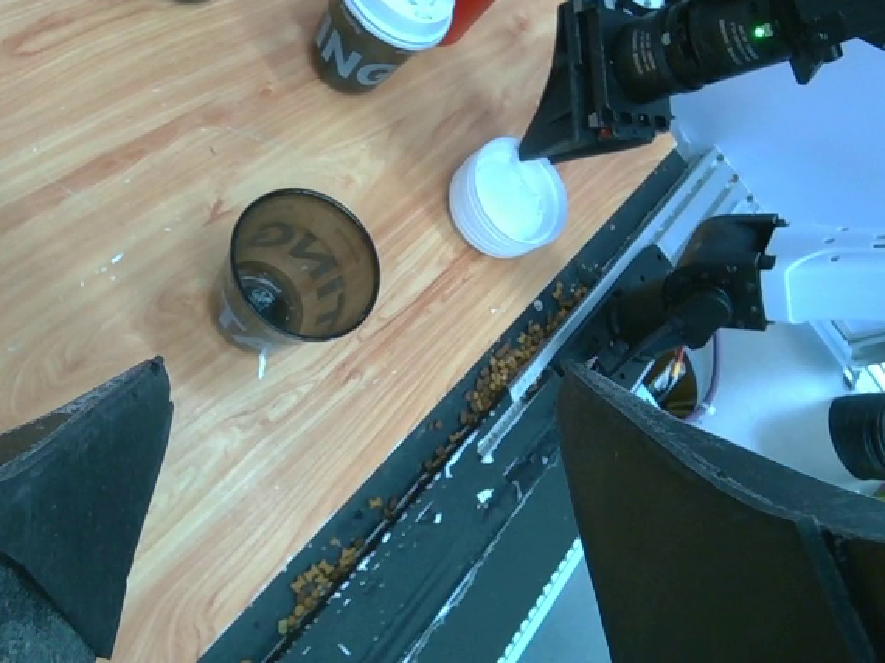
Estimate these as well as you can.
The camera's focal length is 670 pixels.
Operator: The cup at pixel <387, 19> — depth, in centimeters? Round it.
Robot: around 45 centimeters
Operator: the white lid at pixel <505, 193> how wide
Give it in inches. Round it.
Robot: around 4 inches
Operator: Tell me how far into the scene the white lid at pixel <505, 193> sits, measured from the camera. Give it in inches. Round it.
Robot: around 21 inches
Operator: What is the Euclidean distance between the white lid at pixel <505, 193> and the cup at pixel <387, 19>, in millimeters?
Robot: around 164 millimeters
